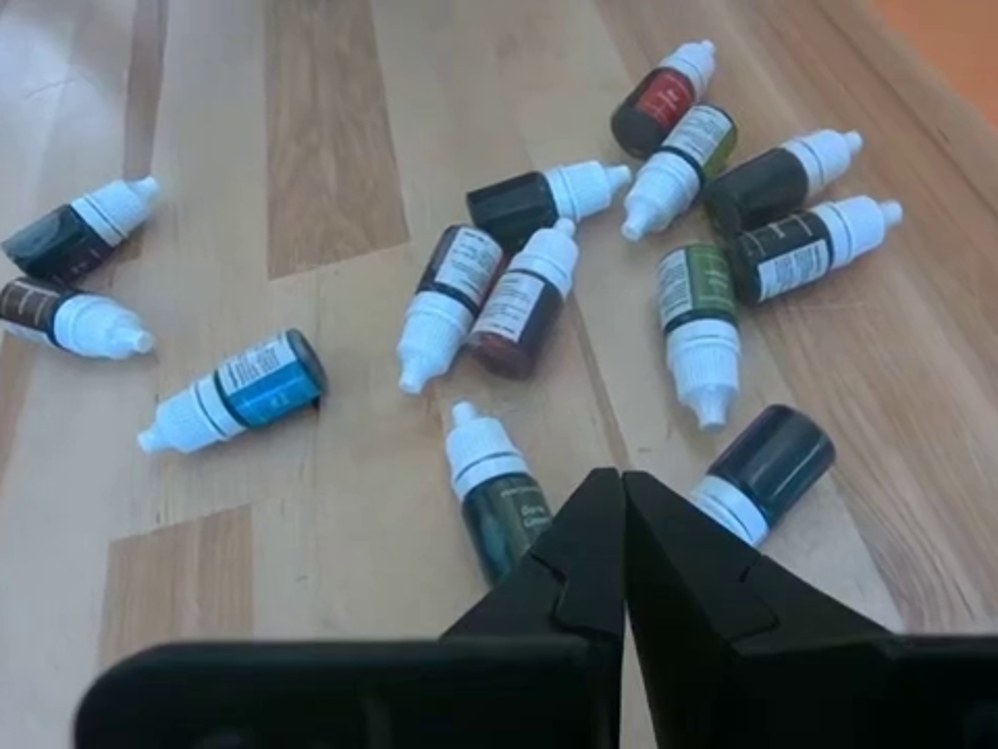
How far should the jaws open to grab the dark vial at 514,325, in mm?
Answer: approx. 18 millimeters
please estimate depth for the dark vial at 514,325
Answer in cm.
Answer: approx. 17 centimeters
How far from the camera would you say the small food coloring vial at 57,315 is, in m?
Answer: approx. 0.19 meters
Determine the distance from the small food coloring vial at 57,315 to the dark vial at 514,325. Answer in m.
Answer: approx. 0.13 meters
